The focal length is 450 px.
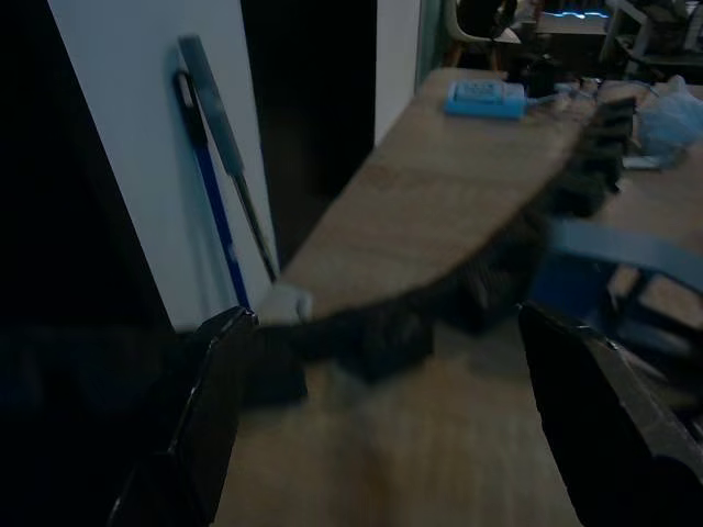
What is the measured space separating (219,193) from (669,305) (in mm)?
624

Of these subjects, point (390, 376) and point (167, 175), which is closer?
point (390, 376)

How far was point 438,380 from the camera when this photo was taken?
0.204 meters

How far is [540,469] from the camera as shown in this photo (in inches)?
6.70

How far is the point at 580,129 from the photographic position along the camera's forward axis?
0.452 m

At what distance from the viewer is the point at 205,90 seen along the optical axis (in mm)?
614

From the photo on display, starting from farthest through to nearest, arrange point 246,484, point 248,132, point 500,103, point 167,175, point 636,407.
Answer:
point 248,132, point 167,175, point 500,103, point 246,484, point 636,407

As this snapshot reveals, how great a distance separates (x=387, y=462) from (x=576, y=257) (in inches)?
4.80

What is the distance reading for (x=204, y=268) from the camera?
0.744 metres

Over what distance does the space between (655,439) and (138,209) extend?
0.615 meters

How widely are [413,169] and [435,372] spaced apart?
0.709 ft

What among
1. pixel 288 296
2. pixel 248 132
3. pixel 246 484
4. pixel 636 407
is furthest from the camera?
pixel 248 132

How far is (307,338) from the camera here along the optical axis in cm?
20.2

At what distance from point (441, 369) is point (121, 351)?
0.460ft

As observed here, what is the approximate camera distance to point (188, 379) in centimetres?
7.4

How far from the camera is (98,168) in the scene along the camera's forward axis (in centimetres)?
50.0

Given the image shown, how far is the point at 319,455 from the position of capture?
0.577 ft

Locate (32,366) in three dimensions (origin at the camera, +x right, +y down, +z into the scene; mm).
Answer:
(-134, 44, 186)

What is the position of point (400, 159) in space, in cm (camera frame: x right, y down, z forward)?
(3.9, -8.9, 39.9)

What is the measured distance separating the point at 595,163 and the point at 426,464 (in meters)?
0.259

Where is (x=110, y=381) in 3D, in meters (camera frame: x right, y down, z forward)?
(-0.100, 0.049, 0.183)

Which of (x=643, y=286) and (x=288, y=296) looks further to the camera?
(x=288, y=296)
